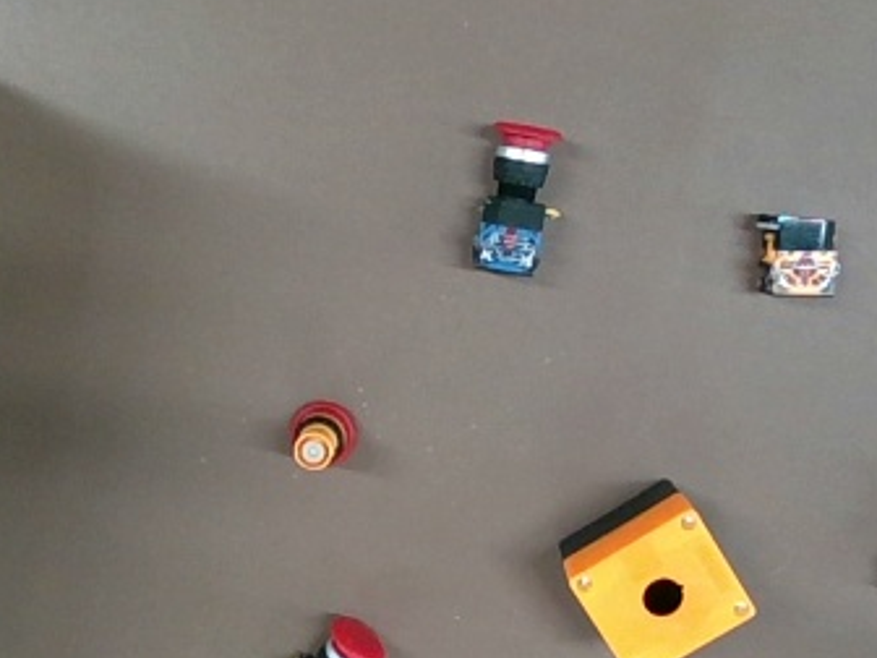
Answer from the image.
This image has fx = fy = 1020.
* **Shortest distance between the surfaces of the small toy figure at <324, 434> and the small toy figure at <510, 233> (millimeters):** 112 mm
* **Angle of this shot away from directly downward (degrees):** 7°
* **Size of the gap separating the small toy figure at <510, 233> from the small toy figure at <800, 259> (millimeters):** 112 mm
